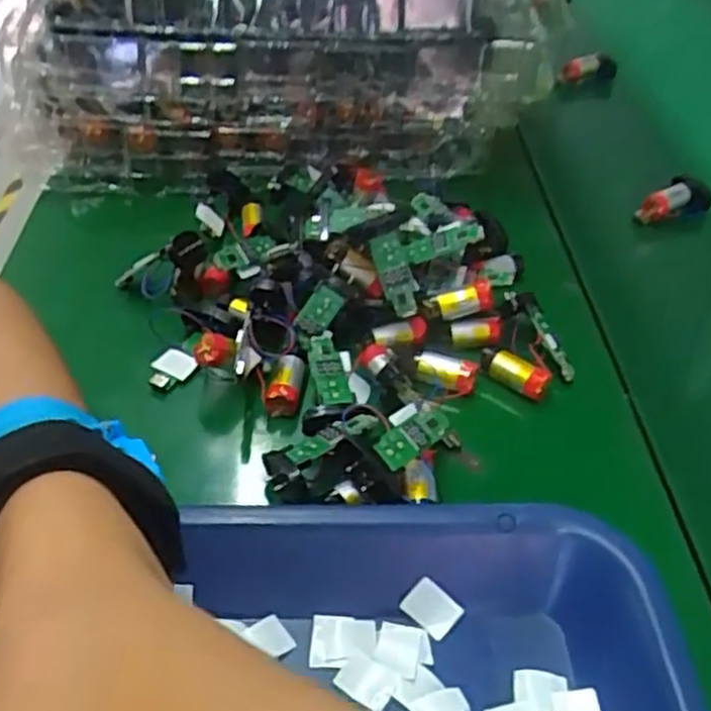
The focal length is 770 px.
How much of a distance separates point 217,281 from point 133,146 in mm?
130

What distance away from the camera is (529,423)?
59.9 centimetres

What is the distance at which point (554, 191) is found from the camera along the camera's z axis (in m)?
0.866

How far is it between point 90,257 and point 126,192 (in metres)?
0.058

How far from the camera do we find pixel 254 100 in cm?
47.0

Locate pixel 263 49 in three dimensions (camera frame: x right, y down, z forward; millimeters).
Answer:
(-54, -178, 447)

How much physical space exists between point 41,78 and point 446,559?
0.366m

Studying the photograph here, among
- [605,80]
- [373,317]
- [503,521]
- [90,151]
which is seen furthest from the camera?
[605,80]

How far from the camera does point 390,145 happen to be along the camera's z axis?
0.510m

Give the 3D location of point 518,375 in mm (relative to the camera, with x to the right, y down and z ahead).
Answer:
(82, 10, 383)

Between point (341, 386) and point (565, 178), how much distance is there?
22.99 inches

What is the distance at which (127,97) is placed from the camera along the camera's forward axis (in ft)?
1.540

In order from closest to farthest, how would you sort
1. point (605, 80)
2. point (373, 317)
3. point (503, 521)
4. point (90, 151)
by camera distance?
point (503, 521) < point (373, 317) < point (90, 151) < point (605, 80)

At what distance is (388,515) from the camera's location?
292 mm

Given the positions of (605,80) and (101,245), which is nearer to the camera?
(101,245)

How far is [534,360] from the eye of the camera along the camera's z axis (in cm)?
39.0

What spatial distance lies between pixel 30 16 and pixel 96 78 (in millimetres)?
48

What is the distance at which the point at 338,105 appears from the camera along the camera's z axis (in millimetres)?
493

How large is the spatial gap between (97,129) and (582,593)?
38.2 cm

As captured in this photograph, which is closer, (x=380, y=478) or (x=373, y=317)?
(x=380, y=478)

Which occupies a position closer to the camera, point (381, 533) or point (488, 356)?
point (381, 533)

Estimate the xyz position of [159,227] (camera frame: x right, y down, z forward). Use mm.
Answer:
(-134, -87, 525)

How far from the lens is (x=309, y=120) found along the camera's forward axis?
49.0 cm
